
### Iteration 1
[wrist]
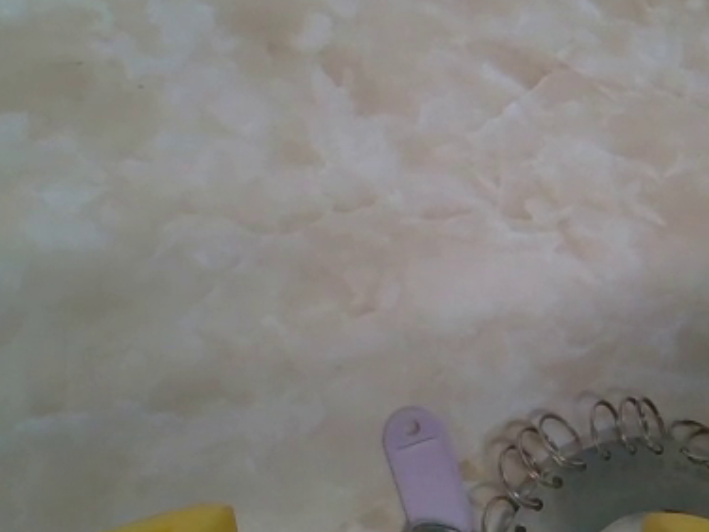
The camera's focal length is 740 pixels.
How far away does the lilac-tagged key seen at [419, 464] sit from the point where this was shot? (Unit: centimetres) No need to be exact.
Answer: 26

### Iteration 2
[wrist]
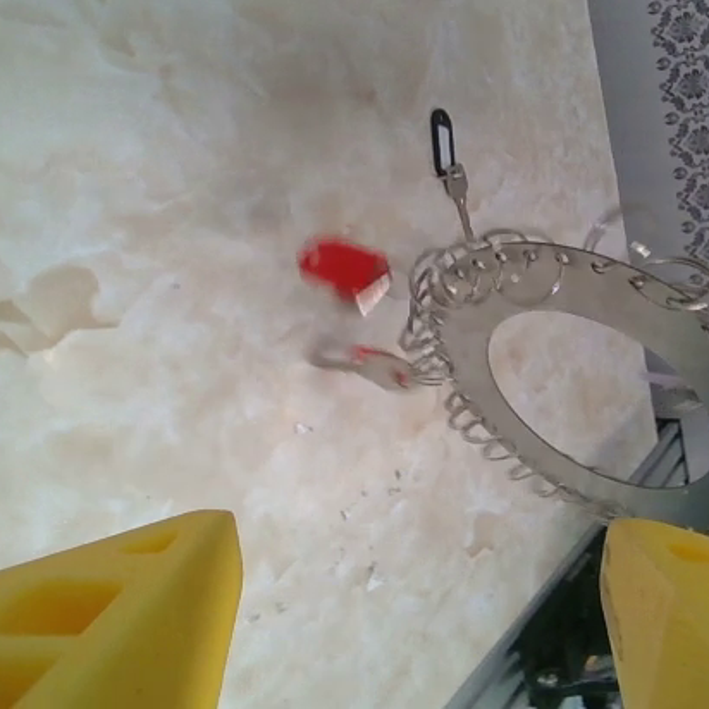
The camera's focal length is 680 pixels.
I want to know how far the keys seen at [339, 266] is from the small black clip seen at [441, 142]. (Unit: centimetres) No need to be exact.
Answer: 13
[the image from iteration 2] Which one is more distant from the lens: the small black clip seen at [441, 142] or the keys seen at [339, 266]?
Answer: small black clip
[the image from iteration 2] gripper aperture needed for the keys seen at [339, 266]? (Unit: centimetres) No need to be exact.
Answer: 3
